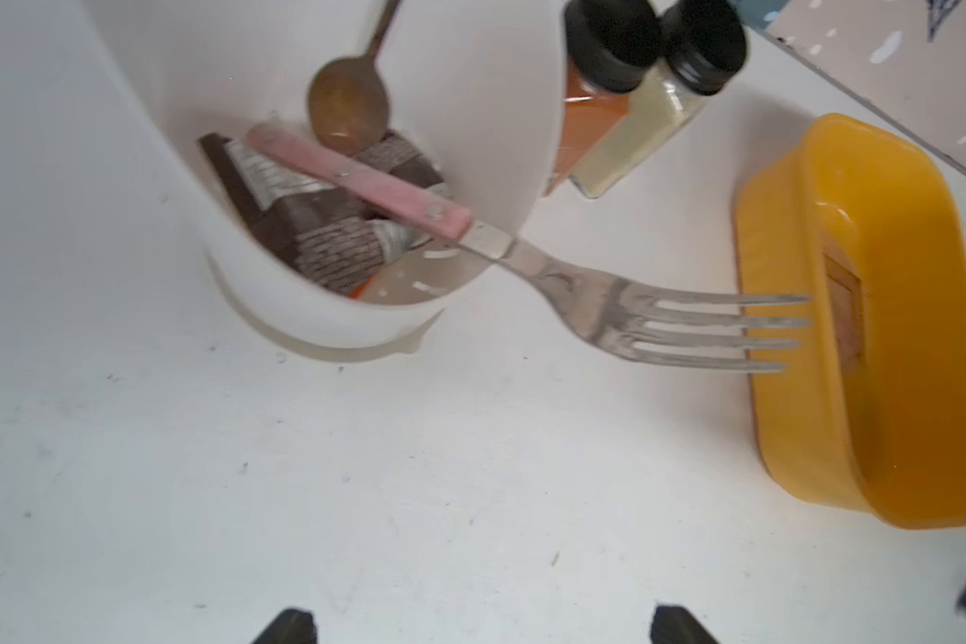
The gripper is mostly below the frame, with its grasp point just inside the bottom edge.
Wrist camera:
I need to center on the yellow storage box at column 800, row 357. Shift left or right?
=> Right
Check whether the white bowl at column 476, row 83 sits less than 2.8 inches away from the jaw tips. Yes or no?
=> No
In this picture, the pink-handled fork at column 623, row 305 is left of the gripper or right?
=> Right
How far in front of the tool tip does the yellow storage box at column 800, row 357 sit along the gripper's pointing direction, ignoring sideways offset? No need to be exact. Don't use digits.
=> Eight inches
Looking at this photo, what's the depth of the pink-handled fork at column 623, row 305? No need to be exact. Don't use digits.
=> Six inches
